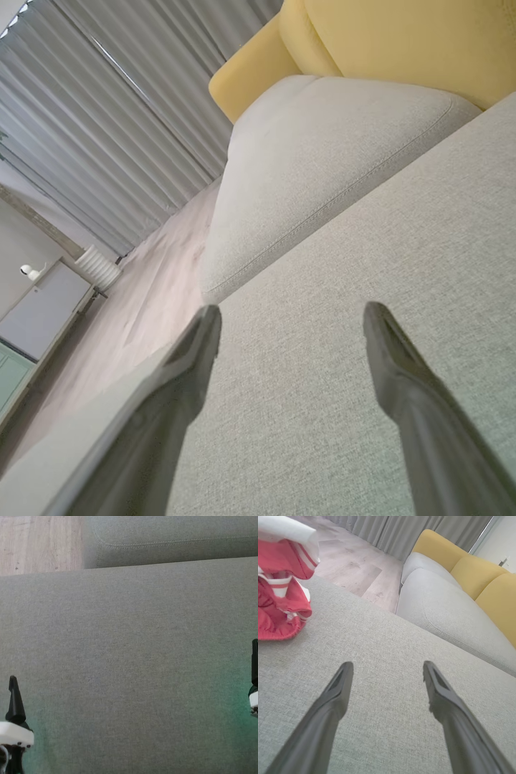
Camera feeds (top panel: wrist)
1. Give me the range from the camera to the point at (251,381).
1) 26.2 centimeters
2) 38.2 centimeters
1) 26.2 centimeters
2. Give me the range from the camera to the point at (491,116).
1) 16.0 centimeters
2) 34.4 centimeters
2) 34.4 centimeters
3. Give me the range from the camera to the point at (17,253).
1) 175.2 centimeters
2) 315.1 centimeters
2) 315.1 centimeters
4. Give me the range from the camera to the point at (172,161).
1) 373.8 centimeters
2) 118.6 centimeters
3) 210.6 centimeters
1) 373.8 centimeters
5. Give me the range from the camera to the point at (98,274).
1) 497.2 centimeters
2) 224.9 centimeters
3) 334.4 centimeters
3) 334.4 centimeters
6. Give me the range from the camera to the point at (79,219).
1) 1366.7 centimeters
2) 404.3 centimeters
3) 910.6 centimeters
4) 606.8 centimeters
2) 404.3 centimeters
